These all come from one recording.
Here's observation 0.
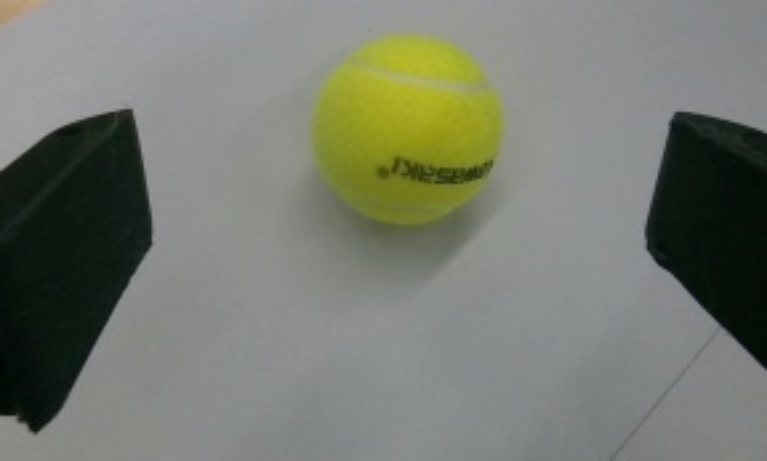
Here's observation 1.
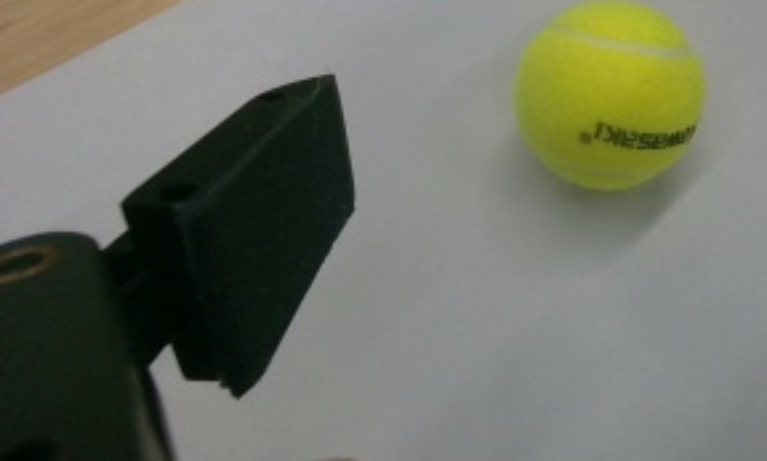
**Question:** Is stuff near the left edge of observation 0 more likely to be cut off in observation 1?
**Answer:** No

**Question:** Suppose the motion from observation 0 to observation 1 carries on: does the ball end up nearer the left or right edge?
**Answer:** Right

